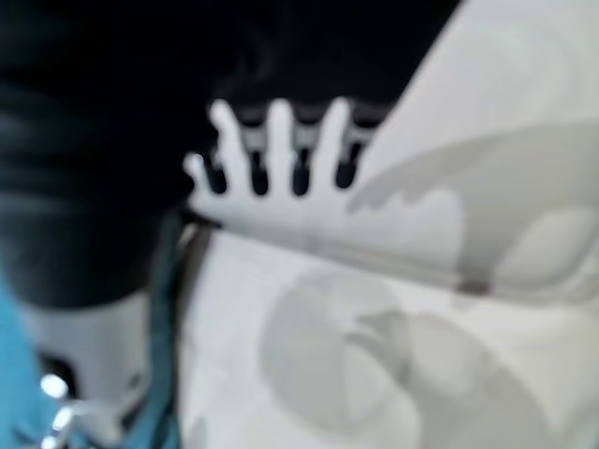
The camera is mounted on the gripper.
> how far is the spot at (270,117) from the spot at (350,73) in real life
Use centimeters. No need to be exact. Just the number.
19
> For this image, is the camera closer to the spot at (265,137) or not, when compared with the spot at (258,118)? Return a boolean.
False
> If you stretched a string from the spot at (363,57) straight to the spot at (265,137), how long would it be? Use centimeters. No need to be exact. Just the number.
7
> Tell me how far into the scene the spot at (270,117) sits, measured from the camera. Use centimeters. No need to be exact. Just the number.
24
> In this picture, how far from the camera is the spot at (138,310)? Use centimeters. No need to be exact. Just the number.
7
